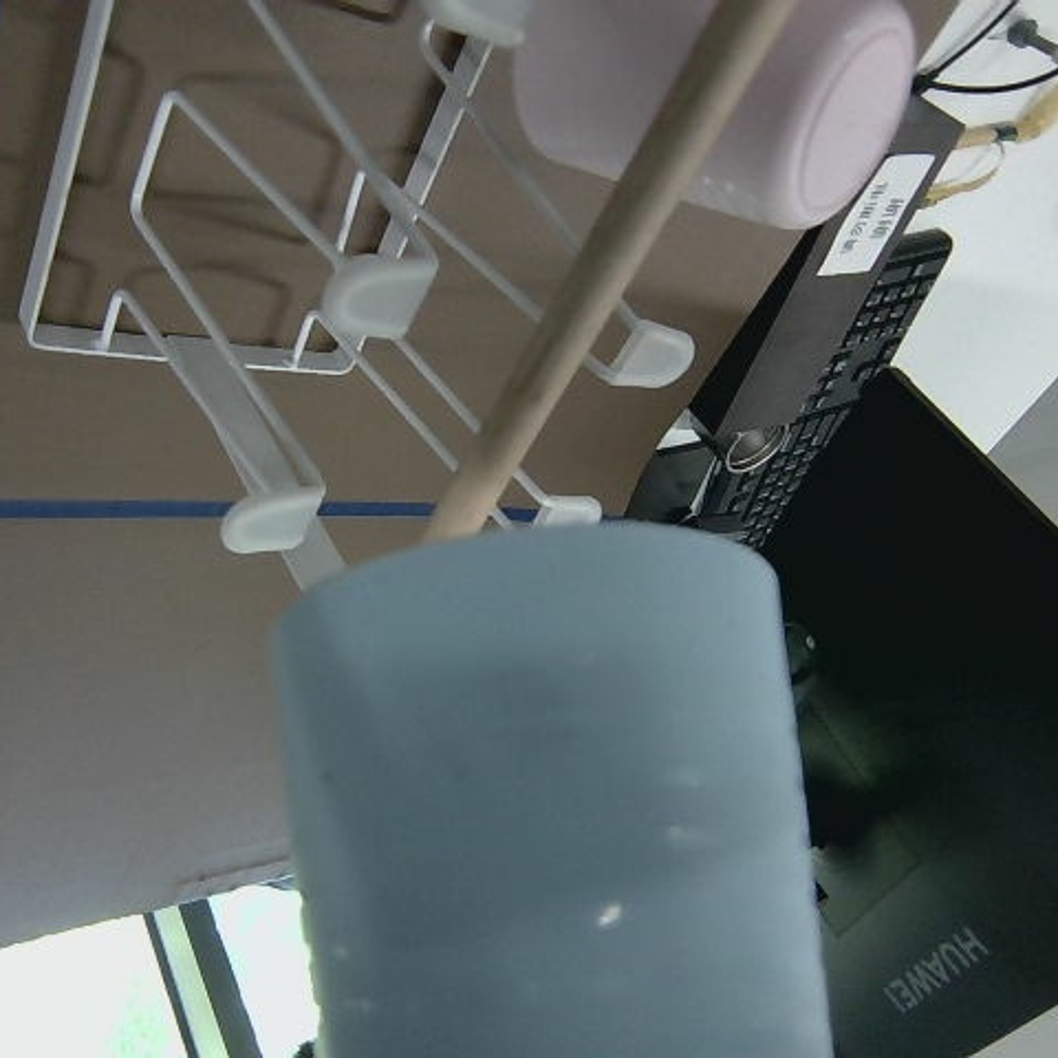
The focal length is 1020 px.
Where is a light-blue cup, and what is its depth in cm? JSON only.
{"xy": [543, 796], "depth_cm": 10.7}
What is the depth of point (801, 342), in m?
0.680
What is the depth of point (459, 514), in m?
0.264
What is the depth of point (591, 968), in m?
0.104
